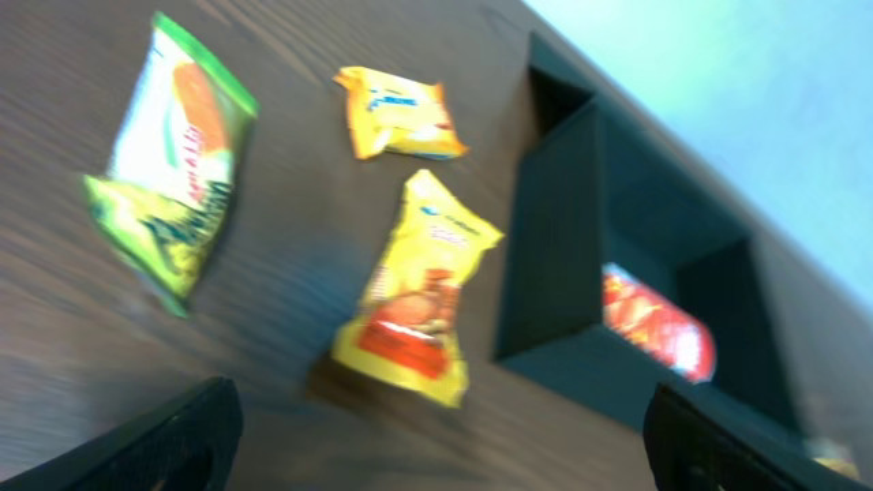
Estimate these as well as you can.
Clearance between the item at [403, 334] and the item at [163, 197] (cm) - 6.0 cm
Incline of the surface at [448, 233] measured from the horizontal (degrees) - 12°
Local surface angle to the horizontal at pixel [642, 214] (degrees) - 89°
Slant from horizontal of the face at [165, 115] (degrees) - 34°
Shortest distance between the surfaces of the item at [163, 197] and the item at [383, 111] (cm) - 5.3 cm
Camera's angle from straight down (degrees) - 44°
